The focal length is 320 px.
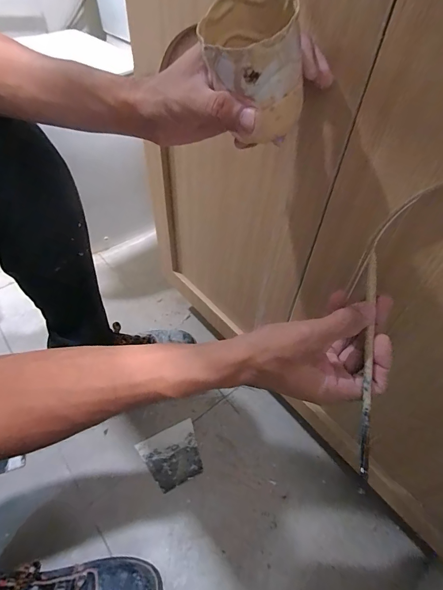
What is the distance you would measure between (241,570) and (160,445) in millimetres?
231

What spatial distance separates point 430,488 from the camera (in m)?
0.413

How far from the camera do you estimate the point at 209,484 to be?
1.878 feet

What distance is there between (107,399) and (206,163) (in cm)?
32.9

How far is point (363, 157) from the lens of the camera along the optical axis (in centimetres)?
26.7

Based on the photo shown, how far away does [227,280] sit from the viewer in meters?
0.571

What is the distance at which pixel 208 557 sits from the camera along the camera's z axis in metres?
0.506

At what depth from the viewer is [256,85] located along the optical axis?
210mm

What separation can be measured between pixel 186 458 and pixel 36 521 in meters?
0.256

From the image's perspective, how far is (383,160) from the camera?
25.6 cm

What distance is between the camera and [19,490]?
1.825ft

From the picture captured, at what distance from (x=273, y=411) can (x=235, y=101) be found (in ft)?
1.907

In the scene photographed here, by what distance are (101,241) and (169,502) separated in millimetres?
681

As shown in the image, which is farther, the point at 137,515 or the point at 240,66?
the point at 137,515

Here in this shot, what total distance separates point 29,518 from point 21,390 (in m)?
0.419

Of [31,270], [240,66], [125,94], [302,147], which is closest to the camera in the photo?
[240,66]

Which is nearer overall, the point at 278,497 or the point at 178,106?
the point at 178,106

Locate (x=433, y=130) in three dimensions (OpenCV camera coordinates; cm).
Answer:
(14.5, -11.2, 22.1)

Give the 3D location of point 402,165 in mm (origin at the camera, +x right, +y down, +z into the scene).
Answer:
(138, -98, 246)

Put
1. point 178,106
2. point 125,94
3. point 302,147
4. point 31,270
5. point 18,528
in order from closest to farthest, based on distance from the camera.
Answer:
1. point 178,106
2. point 125,94
3. point 302,147
4. point 31,270
5. point 18,528

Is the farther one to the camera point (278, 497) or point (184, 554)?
point (278, 497)

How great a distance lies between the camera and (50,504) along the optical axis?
1.793 feet

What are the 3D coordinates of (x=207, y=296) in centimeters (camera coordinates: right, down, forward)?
(-2.8, 0.3, 65.5)
